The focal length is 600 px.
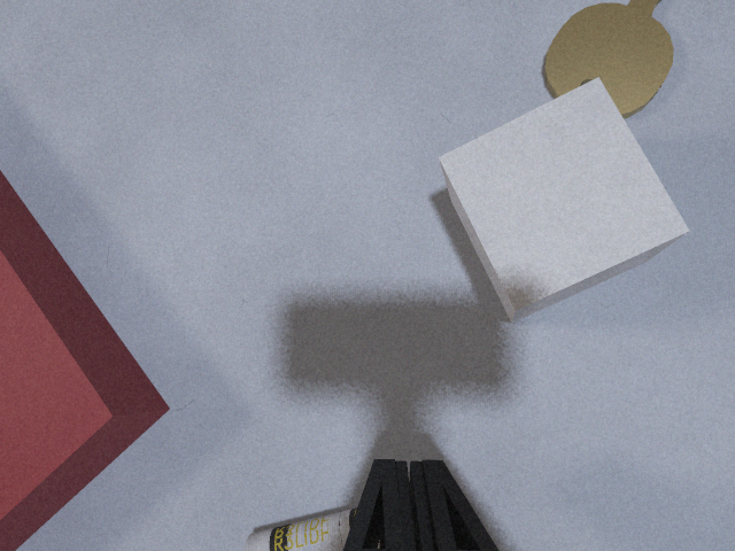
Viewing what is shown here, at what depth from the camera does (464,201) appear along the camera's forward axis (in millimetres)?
116

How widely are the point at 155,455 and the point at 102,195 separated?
0.246 ft

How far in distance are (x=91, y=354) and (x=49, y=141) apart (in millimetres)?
73

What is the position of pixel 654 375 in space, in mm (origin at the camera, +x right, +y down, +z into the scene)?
(65, 23, 135)

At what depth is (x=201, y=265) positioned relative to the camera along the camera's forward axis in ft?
0.536

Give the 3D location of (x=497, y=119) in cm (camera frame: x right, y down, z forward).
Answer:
(3.3, -3.9, 15.1)

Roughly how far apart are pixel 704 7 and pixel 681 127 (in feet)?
0.101

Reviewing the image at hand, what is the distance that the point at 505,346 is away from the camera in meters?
0.143

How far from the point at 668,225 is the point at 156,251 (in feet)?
0.418

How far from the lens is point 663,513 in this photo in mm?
131

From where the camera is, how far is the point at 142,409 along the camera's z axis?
0.148 m

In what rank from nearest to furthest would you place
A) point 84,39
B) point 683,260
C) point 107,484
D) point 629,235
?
point 629,235
point 683,260
point 107,484
point 84,39

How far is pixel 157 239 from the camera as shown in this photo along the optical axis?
0.167 meters

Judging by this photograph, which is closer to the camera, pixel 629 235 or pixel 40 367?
pixel 629 235

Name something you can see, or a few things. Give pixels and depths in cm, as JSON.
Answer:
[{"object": "key", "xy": [612, 53], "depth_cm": 14.4}, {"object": "cube", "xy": [559, 200], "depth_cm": 11.2}]

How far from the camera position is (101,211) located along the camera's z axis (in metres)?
0.173

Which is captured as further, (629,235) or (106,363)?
(106,363)

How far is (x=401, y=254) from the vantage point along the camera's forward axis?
0.152 metres
